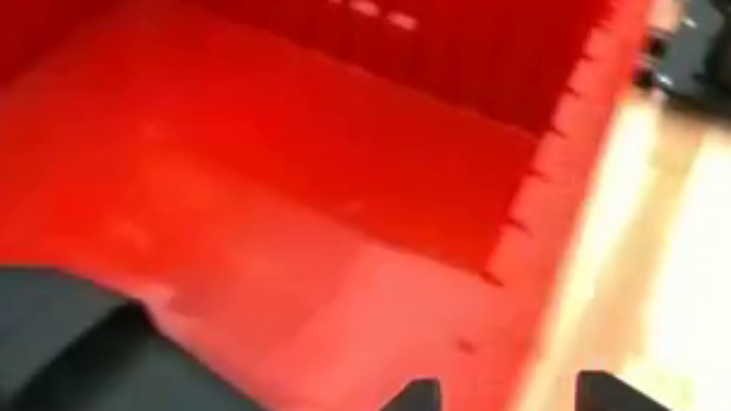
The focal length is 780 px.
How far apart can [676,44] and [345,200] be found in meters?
0.364

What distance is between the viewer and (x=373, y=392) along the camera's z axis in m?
0.469

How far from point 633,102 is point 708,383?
297 millimetres

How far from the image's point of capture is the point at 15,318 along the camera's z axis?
1.373 ft

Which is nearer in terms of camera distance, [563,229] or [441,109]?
[563,229]

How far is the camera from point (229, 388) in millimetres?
437

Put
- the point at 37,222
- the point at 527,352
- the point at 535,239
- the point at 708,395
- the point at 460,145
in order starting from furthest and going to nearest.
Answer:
the point at 460,145
the point at 37,222
the point at 708,395
the point at 535,239
the point at 527,352

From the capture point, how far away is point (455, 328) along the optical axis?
50.6 cm

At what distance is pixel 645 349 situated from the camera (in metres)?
0.499

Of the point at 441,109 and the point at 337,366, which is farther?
the point at 441,109

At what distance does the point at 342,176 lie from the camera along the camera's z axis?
1.941 feet

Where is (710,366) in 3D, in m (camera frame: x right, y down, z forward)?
(0.230, 0.107, 0.490)

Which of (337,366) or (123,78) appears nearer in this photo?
(337,366)

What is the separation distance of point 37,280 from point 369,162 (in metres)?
0.253

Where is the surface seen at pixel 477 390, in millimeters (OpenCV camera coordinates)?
(37, 60, 246)

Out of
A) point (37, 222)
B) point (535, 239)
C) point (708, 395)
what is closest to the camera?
point (535, 239)

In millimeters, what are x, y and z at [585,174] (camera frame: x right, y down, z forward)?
(94, -13, 325)

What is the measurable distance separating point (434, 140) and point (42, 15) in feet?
1.016

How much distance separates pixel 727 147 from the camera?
651 millimetres

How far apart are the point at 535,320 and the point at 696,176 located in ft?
1.367

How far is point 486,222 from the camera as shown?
1.877ft

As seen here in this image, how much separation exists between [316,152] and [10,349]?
273 mm

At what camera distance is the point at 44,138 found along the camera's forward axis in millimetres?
587
